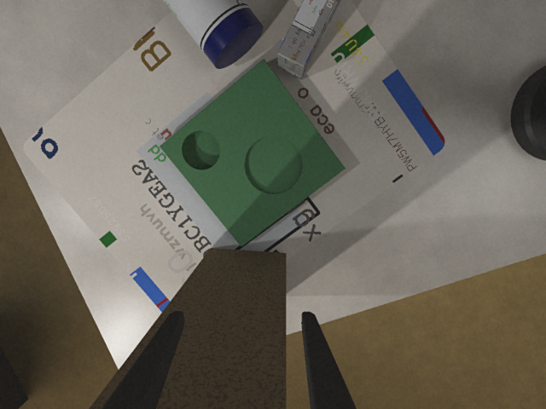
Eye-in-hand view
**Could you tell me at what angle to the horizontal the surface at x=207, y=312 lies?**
about 90 deg

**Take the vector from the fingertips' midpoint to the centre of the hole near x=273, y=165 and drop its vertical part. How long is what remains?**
about 1.6 inches

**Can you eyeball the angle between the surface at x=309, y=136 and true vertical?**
about 90 deg

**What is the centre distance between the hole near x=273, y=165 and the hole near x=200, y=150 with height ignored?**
about 2.7 inches

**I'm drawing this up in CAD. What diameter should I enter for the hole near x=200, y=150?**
about 1.4 inches

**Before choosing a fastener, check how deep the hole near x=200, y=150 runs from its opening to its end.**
about 0.5 inches

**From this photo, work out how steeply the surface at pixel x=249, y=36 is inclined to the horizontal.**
about 90 deg

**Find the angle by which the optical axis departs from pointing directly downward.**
about 10 deg

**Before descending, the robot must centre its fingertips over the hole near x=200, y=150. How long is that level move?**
about 3.3 inches

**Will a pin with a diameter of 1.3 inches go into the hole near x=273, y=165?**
yep

